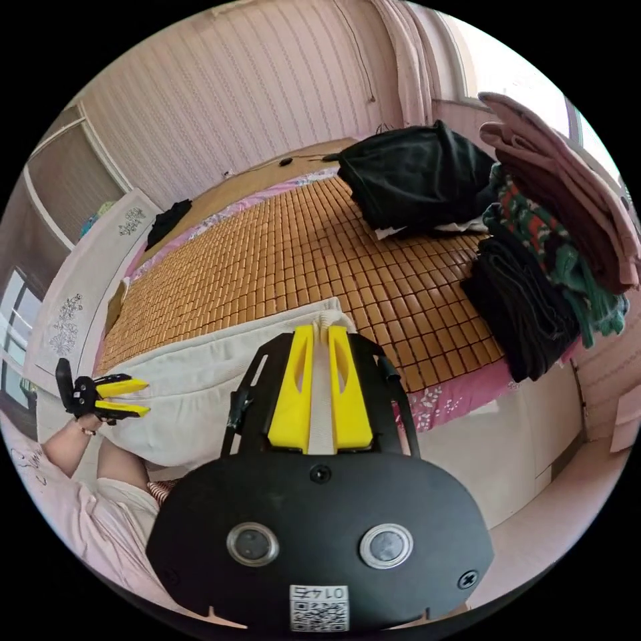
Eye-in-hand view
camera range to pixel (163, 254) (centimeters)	79.2
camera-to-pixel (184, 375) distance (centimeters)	33.7
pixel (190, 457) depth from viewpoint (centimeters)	25.3
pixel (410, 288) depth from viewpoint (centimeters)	31.3
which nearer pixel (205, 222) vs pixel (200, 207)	pixel (205, 222)
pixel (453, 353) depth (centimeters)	24.4
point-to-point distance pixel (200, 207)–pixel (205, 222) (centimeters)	42.7
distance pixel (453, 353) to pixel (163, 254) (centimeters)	130.7
